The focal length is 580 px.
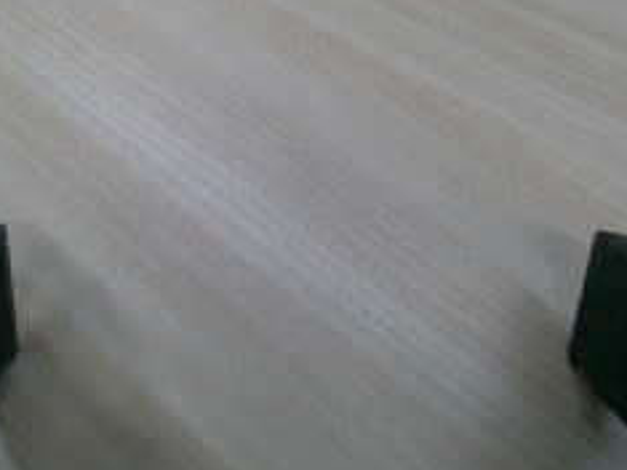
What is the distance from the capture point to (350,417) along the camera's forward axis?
0.317 feet

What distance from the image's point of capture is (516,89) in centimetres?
12.8

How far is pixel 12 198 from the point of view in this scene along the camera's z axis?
0.10m

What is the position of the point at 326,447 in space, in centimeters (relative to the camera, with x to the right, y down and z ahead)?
(0.2, 3.3, 9.4)

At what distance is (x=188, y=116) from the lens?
116 mm

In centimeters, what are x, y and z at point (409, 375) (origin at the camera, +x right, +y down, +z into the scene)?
(1.5, 2.3, 10.1)

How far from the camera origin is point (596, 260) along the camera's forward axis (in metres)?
0.09

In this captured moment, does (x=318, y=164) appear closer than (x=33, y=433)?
No

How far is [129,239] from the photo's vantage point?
0.10 metres

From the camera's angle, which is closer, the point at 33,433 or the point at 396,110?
the point at 33,433

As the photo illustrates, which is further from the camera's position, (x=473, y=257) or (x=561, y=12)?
(x=561, y=12)

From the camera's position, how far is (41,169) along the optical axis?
0.11m

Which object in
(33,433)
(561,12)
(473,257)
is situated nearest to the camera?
(33,433)

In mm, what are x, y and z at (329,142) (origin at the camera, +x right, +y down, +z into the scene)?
(3, -19, 117)

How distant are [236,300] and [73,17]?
0.250ft

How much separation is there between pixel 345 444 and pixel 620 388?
3.9 cm

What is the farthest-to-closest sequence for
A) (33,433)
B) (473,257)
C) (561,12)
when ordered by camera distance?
1. (561,12)
2. (473,257)
3. (33,433)

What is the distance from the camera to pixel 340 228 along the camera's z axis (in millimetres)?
110

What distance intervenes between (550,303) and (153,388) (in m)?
0.07

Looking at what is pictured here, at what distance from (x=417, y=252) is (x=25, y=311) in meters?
0.07

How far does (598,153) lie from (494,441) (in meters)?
0.06

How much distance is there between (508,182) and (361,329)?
42mm

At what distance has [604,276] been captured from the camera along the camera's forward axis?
0.09 meters
